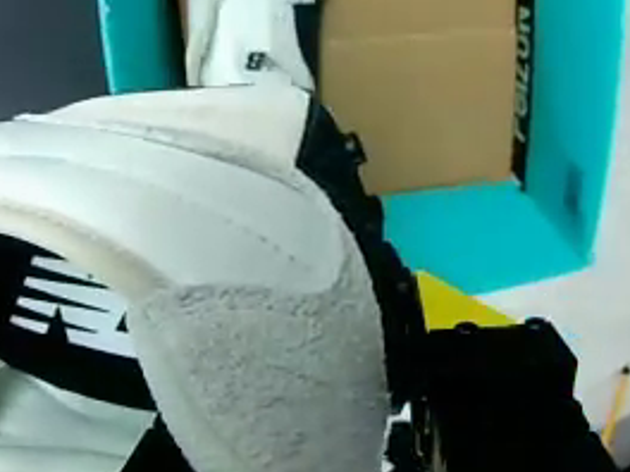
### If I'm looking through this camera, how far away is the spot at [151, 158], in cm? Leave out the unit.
8.5

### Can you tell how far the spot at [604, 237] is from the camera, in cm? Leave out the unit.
145.6

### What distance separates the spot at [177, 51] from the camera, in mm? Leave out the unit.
358

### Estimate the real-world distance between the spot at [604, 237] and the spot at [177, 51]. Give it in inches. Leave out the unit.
59.8

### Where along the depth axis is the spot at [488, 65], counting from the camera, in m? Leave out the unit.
0.380

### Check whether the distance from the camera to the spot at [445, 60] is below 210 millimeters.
no

